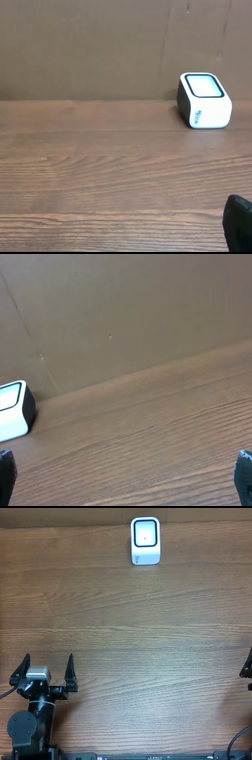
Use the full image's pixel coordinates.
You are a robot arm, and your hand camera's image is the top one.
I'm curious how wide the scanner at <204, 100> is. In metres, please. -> 0.115 metres
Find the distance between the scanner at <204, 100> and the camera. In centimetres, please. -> 46.5 centimetres
